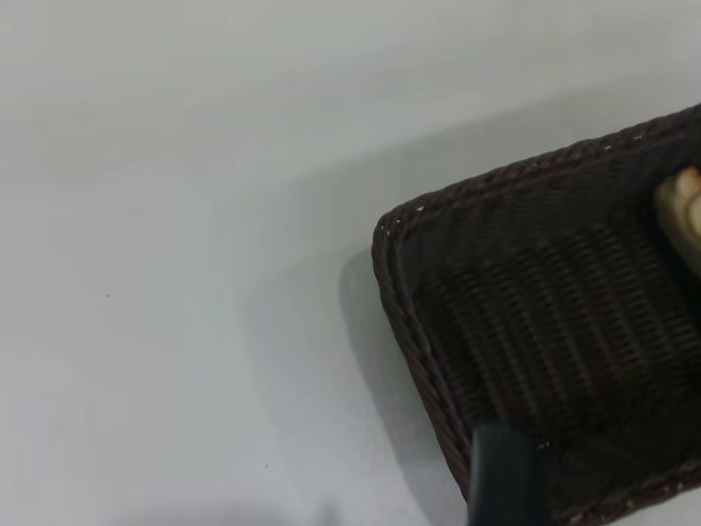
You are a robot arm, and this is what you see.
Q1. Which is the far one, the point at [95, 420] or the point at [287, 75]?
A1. point at [287, 75]

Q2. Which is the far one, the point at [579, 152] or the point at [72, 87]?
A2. point at [72, 87]

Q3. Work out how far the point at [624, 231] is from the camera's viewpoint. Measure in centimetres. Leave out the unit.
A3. 56.3

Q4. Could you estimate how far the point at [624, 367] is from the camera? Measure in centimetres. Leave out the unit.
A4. 53.6

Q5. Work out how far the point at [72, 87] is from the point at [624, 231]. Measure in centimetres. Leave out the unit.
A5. 38.6

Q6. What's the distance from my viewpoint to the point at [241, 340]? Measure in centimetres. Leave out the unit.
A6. 53.6

